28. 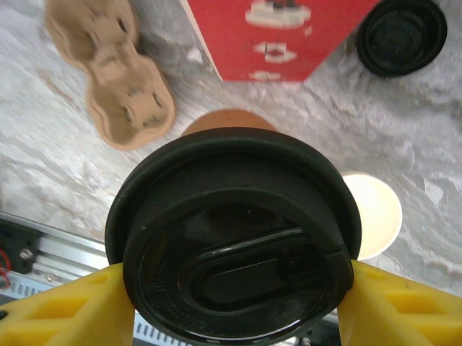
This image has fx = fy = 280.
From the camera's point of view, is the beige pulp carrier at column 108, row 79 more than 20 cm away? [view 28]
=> yep
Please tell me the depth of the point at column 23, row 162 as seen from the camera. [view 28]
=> It's roughly 41 cm from the lens.
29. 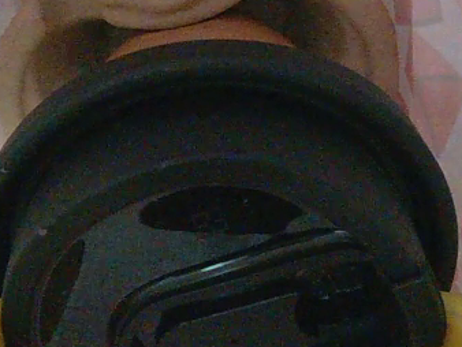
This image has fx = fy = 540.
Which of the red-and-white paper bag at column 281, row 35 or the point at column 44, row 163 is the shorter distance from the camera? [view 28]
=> The nearer one is the red-and-white paper bag at column 281, row 35.
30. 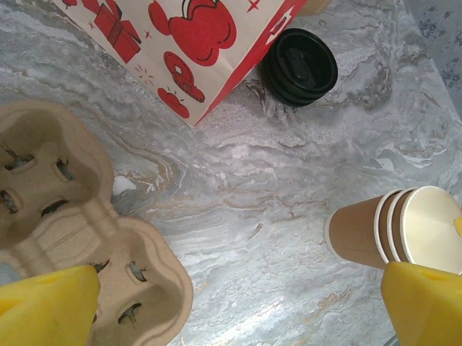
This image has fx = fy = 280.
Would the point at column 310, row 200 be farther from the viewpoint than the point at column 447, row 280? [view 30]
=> yep
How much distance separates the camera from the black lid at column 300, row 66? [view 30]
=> About 35 cm.
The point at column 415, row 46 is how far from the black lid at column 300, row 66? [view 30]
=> Looks like 31 cm.
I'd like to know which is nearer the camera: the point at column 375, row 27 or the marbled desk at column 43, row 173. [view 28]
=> The point at column 375, row 27 is in front.
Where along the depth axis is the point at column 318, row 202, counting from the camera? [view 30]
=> I'd say 36 cm.
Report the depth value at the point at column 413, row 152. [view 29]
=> That's 8 cm.
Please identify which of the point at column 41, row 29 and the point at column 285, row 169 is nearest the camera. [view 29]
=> It looks like the point at column 285, row 169 is nearer.
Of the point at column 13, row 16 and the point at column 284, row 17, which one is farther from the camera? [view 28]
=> Probably the point at column 13, row 16.
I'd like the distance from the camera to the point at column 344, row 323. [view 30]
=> Approximately 33 cm.
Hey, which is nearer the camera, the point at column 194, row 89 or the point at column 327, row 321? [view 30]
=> I'd say the point at column 194, row 89.
